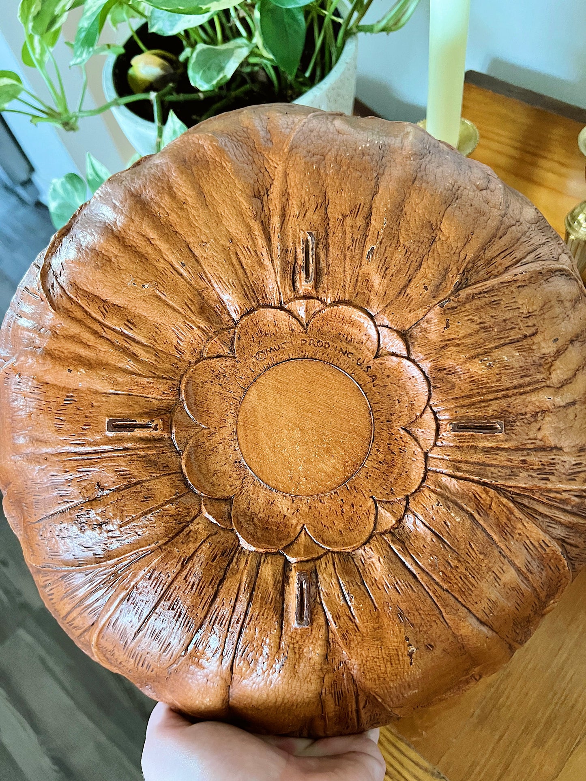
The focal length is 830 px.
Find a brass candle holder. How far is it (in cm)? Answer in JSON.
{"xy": [463, 136], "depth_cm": 53.6}
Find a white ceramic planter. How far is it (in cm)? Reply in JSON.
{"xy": [315, 98], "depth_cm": 47.8}
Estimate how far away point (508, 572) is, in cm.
36.0
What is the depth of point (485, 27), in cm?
54.0
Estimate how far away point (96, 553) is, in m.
0.367
